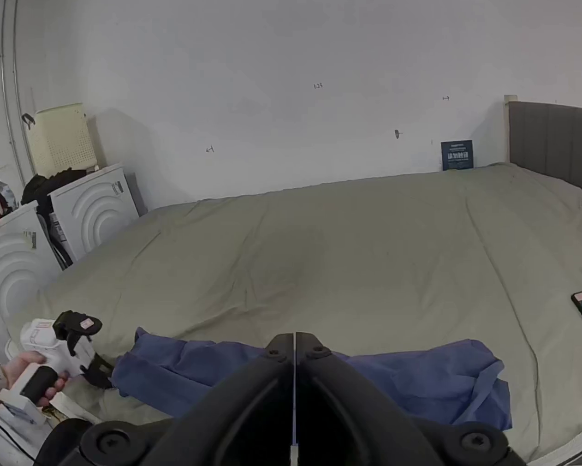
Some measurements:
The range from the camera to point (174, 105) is 127.2 centimeters.
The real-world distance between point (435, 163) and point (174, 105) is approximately 143.5 centimeters.
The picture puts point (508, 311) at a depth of 32.7 centimeters.
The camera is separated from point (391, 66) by 99.3 centimeters.
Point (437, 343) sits 32.6 centimeters from the camera.
